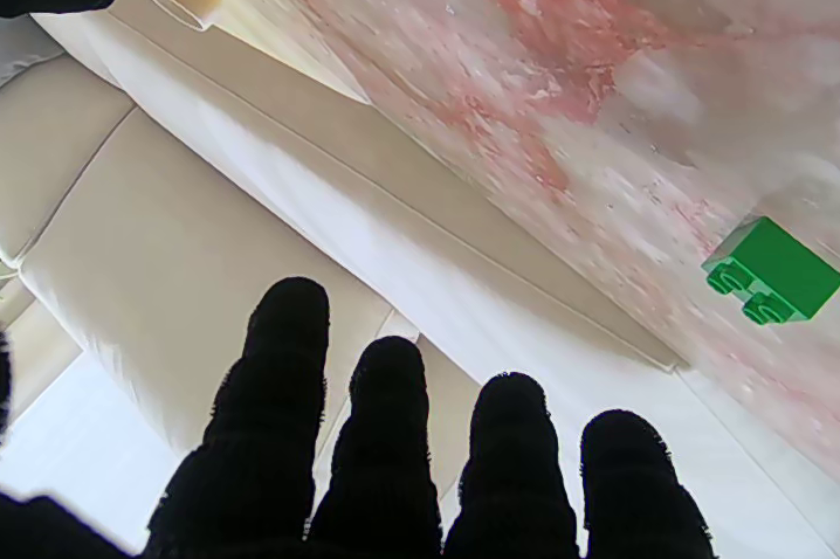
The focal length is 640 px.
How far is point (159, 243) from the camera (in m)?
0.616
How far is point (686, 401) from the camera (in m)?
0.476
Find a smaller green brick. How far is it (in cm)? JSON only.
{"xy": [762, 267], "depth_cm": 21.8}
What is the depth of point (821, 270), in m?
0.213
